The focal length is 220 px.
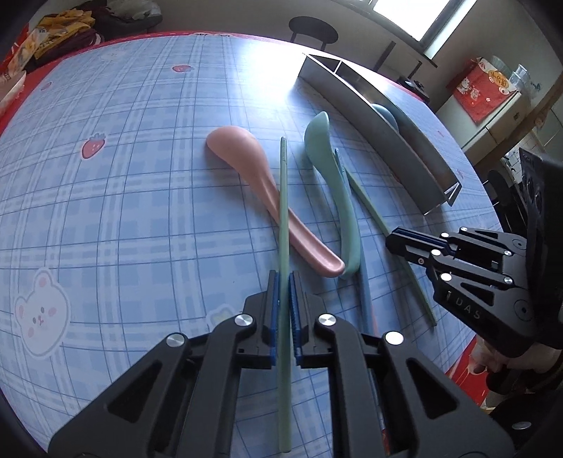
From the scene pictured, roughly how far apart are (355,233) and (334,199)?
32mm

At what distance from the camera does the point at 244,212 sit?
0.144 meters

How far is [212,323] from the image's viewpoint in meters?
0.106

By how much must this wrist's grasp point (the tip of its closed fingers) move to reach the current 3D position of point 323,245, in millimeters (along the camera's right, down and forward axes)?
(27, -22, 7)

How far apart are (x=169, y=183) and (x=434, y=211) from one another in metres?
0.292

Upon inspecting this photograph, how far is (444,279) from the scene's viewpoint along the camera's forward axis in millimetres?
102

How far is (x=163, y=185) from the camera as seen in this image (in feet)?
0.433

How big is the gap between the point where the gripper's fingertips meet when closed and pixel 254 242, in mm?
30

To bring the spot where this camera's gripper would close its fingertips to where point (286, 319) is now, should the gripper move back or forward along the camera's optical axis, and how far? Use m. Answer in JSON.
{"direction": "back", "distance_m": 0.022}

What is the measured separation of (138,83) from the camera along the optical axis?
0.557 ft

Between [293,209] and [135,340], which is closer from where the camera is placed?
[135,340]

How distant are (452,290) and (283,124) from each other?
0.200 metres

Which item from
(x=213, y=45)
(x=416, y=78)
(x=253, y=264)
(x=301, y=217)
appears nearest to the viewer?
(x=253, y=264)

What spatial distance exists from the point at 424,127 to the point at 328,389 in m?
0.530

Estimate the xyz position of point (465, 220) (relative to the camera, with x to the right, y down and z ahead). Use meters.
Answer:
(0.306, -0.010, 0.267)

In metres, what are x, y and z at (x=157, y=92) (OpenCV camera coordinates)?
(-0.132, -0.141, 0.170)

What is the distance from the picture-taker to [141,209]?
0.392 ft

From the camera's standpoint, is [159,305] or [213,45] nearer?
[159,305]

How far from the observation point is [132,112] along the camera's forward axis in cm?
15.0

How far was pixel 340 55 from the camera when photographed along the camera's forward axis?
100.1 cm

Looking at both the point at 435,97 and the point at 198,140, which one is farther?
the point at 435,97

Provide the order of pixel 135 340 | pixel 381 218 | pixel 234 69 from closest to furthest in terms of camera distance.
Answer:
pixel 135 340 < pixel 381 218 < pixel 234 69

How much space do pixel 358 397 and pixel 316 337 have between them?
0.032 metres

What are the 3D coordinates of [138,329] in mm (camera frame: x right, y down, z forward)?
(-78, 56, 90)

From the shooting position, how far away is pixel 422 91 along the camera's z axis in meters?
0.984

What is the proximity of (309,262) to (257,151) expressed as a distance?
85mm

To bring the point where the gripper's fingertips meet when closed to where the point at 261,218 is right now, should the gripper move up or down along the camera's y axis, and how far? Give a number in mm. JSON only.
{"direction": "up", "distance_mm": 40}
